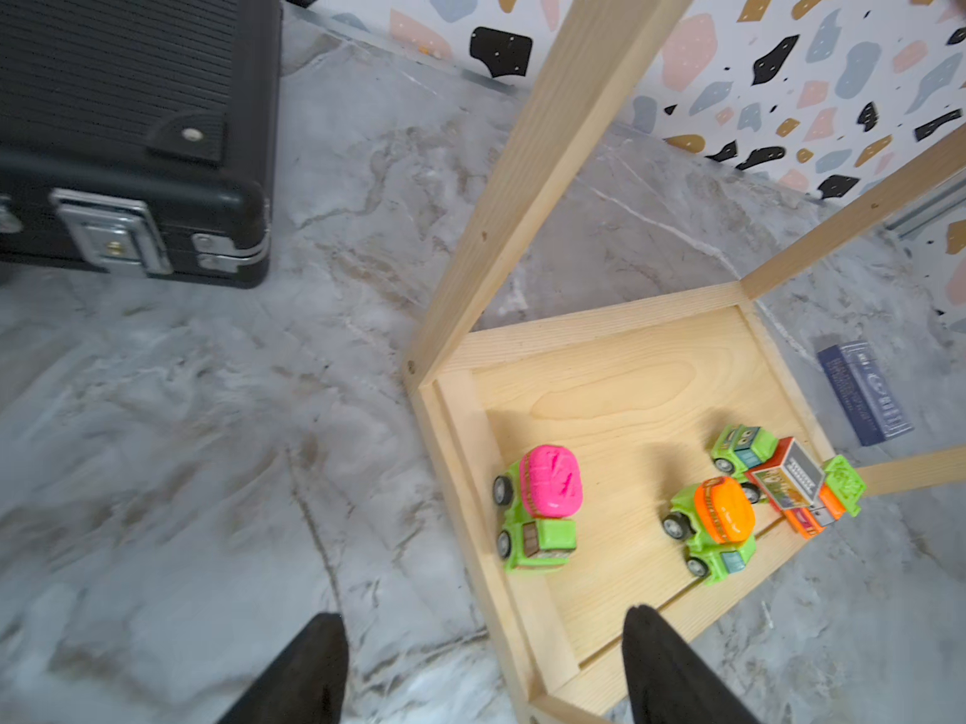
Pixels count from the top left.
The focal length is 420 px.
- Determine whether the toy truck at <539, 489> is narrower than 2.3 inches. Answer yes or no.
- yes
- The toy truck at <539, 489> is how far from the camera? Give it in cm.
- around 17.8 centimeters
